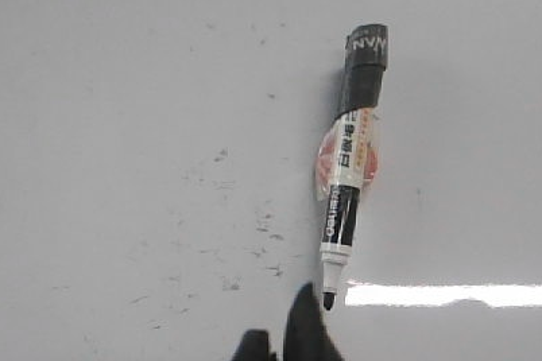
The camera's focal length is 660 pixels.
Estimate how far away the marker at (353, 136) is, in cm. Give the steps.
Real span ≈ 13.7 cm
Endpoints: (328, 309), (370, 25)
Span in pixels = √((370 - 328)² + (309 - 25)²) = 287 px
Distance from the camera = focal length · real span / span in pixels = 660 · 13.7 / 287 = 31.5 cm
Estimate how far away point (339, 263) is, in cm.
30.9
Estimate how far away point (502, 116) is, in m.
0.339
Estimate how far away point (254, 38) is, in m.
0.348
